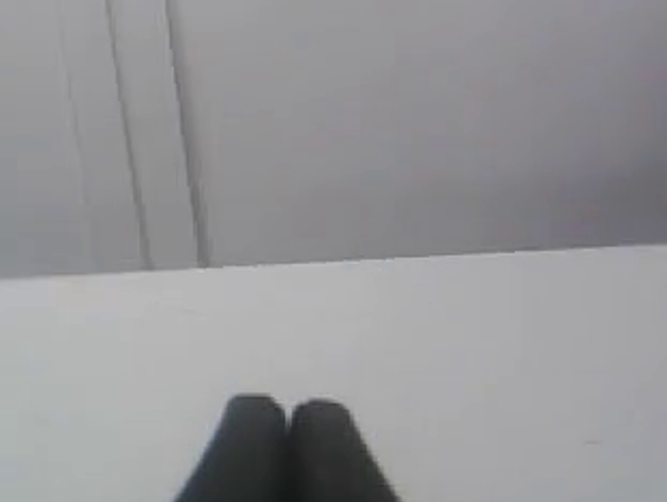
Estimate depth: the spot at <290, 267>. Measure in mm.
789 millimeters.
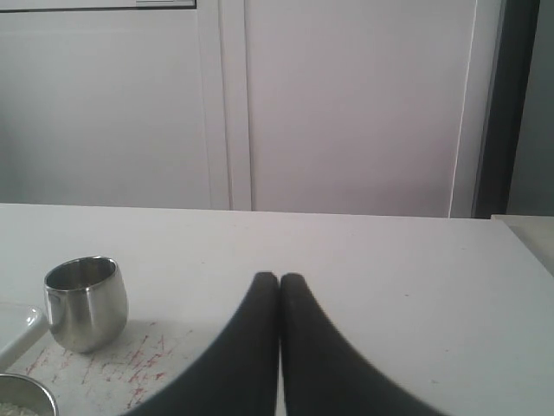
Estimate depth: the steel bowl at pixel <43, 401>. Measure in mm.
300 millimeters.
